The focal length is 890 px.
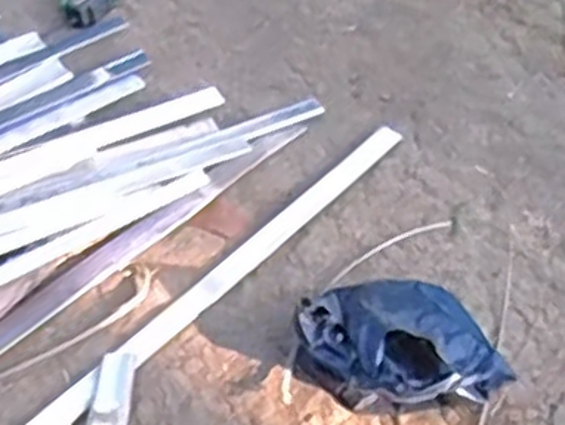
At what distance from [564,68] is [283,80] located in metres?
0.48

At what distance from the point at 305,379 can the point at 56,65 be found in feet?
1.89

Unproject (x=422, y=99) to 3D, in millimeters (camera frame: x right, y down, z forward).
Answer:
(211, -169, 1330)

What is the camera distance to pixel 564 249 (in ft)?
3.74

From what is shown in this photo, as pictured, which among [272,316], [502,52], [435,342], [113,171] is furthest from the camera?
[502,52]

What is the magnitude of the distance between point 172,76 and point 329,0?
0.34 m

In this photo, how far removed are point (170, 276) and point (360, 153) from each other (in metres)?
0.34

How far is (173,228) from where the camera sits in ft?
3.60

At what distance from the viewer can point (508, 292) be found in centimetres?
107.8

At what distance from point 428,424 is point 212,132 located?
19.05 inches

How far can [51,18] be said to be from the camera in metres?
1.37

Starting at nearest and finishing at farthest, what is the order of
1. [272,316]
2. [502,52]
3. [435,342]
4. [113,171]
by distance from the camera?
[435,342] < [272,316] < [113,171] < [502,52]

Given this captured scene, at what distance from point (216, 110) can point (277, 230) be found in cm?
23.6

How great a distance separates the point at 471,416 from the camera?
94.7 cm

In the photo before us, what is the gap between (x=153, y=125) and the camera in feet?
3.98

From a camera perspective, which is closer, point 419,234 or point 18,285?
point 18,285

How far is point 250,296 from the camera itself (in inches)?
41.10

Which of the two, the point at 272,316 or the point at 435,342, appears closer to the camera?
the point at 435,342

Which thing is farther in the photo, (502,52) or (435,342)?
(502,52)

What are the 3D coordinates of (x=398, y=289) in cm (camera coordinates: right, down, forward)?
(12.6, 8.3, 97.2)

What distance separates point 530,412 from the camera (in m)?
0.96

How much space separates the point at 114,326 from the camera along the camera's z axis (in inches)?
39.15

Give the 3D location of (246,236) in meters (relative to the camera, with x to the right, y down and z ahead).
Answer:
(-0.044, 0.028, 1.112)
